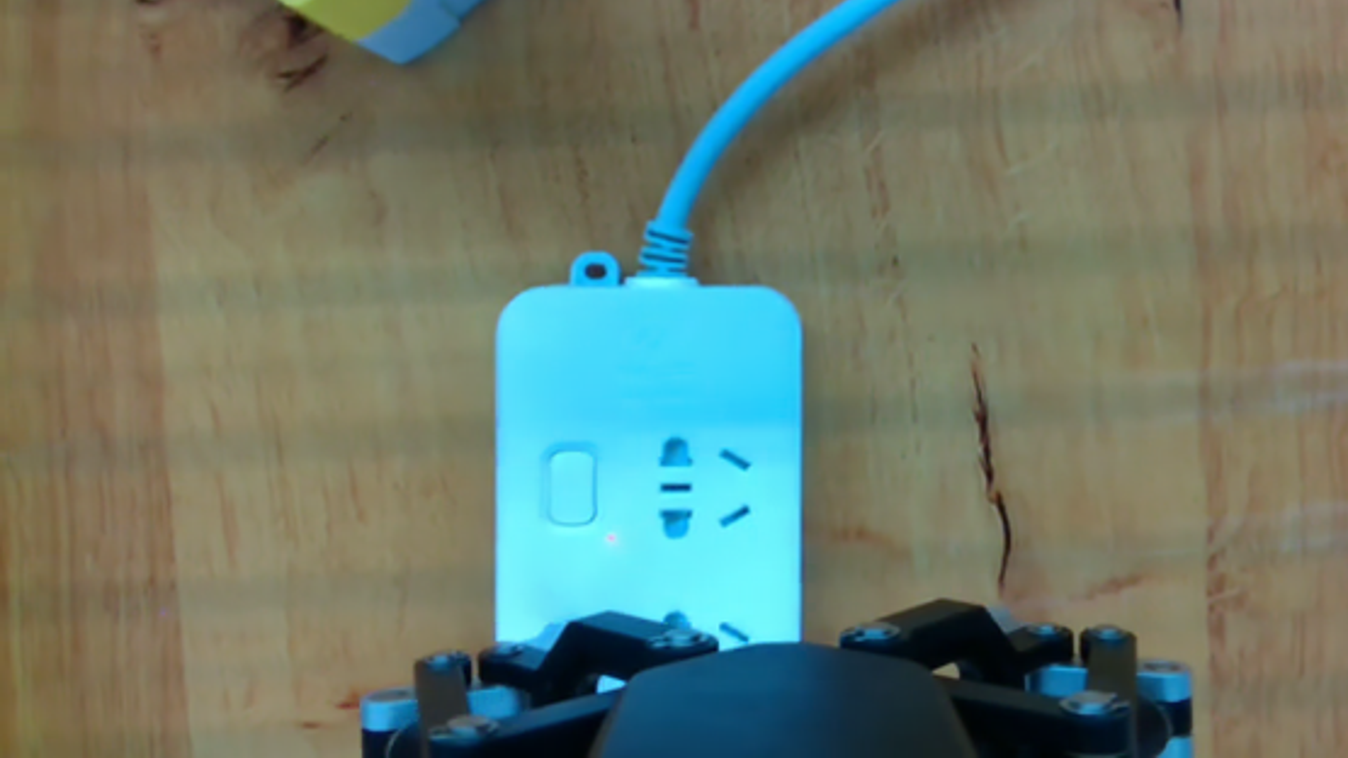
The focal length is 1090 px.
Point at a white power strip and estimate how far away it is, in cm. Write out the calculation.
Location: (649, 365)
Edges: (499, 450), (800, 450)
Size in the image = 800 − 499 = 301 px
Real size ≈ 7.3 cm
Distance = focal length × real size / size in the image = 1090 × 7.3 / 301 = 26.4 cm
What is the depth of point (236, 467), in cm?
29.4
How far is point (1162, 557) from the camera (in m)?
0.298
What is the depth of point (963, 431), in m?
0.296
